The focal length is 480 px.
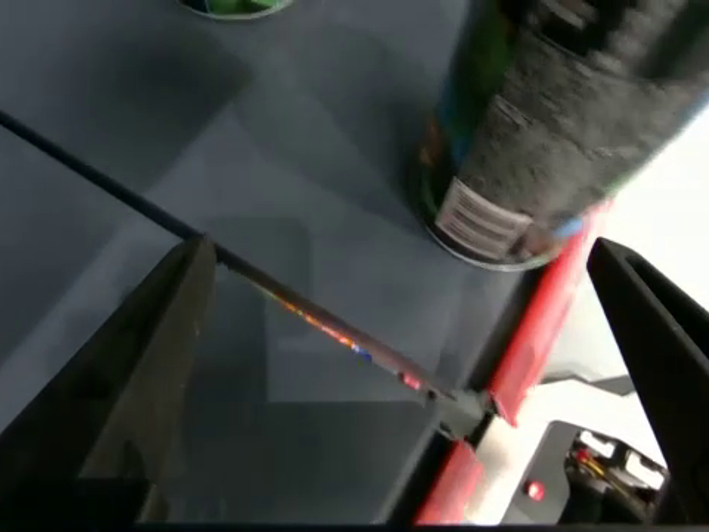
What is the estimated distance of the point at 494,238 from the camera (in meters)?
0.158

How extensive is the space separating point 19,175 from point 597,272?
0.203 m

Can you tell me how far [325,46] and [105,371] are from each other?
0.178 meters

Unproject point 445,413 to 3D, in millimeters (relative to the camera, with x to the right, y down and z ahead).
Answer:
(31, 50, 162)

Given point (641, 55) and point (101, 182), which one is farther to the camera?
point (101, 182)

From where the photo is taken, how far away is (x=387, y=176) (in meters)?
0.194

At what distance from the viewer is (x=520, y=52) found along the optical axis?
3.96 inches

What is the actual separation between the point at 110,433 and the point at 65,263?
12.6cm

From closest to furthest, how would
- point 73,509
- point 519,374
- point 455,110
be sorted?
point 73,509 → point 455,110 → point 519,374

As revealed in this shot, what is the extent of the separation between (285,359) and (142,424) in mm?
84

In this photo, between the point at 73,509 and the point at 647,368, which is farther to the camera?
the point at 647,368

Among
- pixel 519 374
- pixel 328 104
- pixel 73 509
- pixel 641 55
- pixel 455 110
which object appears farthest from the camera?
pixel 328 104

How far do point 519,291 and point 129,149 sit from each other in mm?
160

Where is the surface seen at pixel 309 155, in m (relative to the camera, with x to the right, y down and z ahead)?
(-0.018, -0.043, 0.196)

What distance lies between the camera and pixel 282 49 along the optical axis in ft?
0.703

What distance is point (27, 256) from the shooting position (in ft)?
0.585

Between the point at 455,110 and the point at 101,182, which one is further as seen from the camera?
the point at 101,182

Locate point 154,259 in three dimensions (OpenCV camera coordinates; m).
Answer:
(-0.072, -0.002, 0.179)

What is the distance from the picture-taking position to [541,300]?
0.179m

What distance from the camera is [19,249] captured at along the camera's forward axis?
0.588 feet

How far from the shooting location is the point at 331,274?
17.9cm

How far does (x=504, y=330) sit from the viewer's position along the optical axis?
17.5cm

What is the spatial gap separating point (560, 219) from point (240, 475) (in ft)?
0.412
